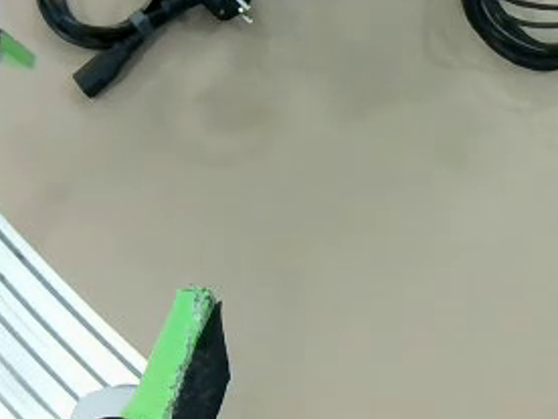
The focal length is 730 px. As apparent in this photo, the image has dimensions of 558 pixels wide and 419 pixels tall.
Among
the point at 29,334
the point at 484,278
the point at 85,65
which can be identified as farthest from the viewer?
the point at 29,334

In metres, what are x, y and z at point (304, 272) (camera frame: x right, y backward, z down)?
(0.017, -0.524, 0.045)

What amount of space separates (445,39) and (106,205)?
0.29 m

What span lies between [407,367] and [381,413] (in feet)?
0.12

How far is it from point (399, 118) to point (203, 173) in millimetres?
150

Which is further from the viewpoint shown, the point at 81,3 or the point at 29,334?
the point at 29,334

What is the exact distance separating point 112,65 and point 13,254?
0.26m

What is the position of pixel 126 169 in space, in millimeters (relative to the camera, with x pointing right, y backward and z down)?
(-116, -550, -28)

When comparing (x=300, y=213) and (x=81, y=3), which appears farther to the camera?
(x=81, y=3)

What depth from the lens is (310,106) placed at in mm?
542

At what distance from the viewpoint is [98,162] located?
553mm

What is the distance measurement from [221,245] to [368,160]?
0.12 m

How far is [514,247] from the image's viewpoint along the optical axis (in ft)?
1.67

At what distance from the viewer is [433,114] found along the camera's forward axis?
53.1 centimetres

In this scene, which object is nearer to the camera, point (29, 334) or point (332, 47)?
point (332, 47)

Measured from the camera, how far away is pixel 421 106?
0.53 metres

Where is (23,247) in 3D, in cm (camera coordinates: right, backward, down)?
(-25.2, -69.8, 4.2)

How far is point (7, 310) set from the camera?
69.5 cm

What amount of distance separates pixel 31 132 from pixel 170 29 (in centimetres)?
13.8

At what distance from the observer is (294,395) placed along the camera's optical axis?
51.0 centimetres

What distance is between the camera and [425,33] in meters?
0.54

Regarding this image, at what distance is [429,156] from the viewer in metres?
0.53

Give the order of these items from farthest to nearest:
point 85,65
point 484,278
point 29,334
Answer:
1. point 29,334
2. point 85,65
3. point 484,278
